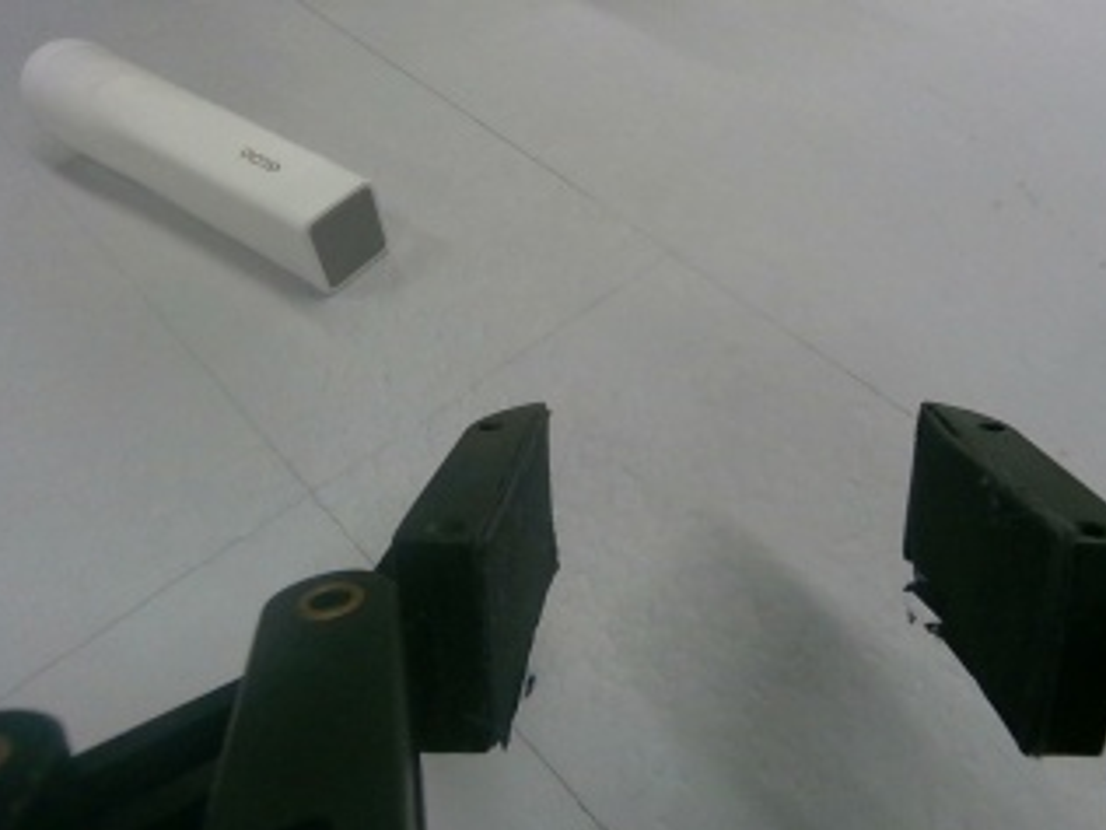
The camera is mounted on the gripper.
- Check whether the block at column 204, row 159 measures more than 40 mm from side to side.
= No
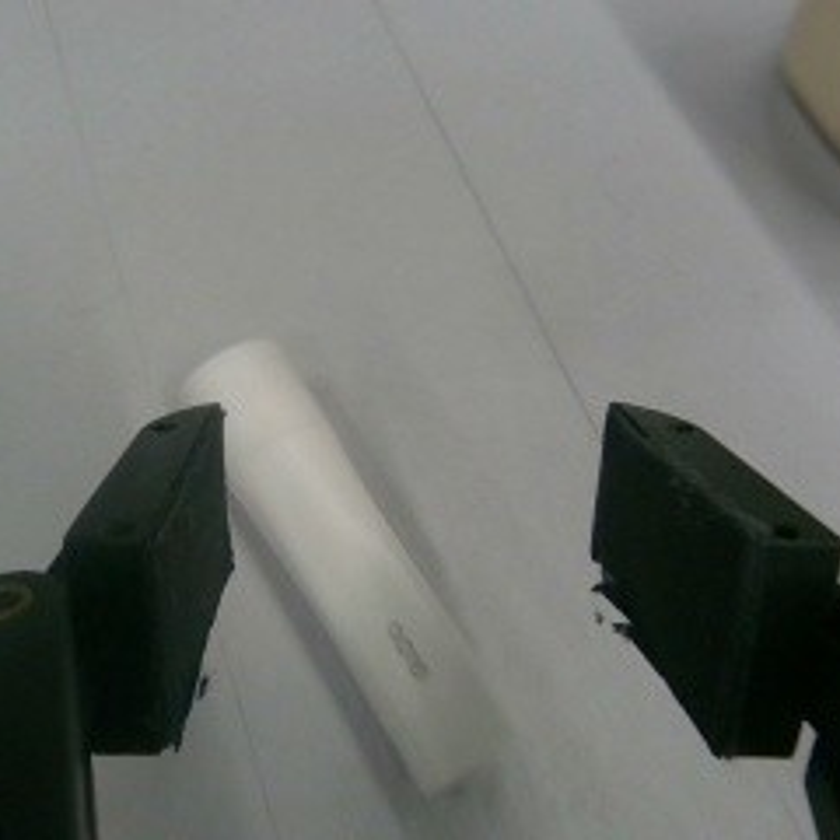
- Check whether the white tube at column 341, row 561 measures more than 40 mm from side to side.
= No
